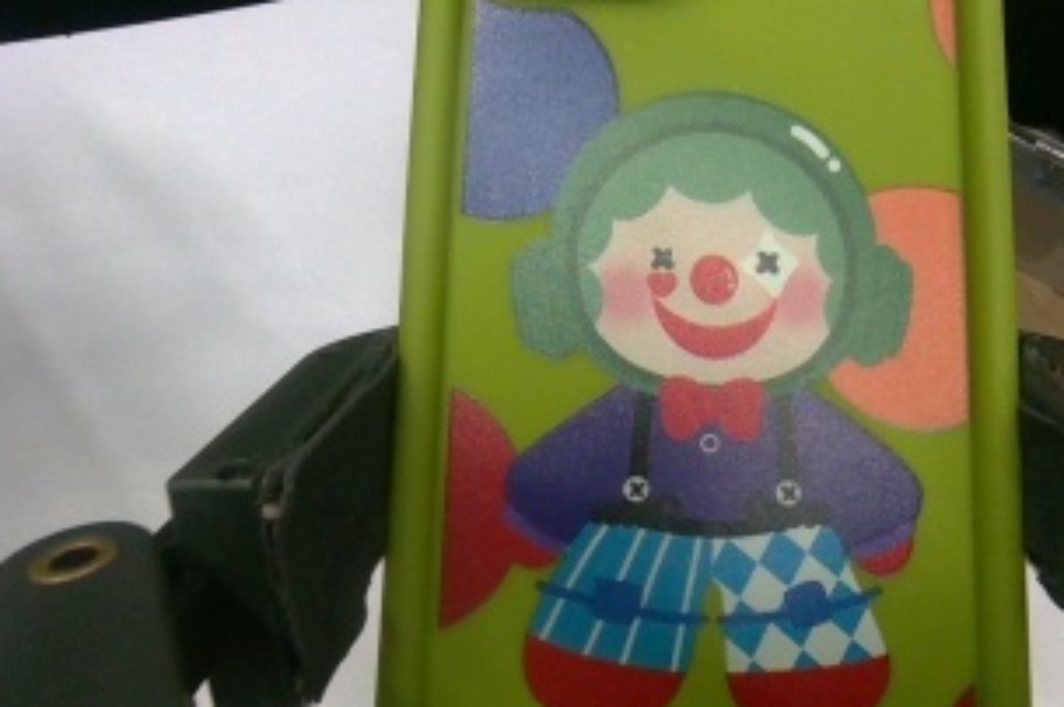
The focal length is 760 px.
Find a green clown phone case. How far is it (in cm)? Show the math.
Position in the image: (701, 565)
Opposite edges: (400, 336), (1013, 336)
Apparent size = 1013 - 400 = 613 px
Real size ~ 6.6 cm
Depth = focal length * real size / apparent size = 760 * 6.6 / 613 = 8.2 cm
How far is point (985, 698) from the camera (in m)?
0.08
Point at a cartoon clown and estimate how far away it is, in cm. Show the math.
Position in the image: (712, 495)
Opposite edges: (709, 637), (719, 94)
Apparent size = sqrt((719 - 709)**2 + (637 - 94)**2) = 543 px
Real size ~ 5.9 cm
Depth = focal length * real size / apparent size = 760 * 5.9 / 543 = 8.3 cm
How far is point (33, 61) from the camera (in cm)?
37.8
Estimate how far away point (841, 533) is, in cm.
8.0
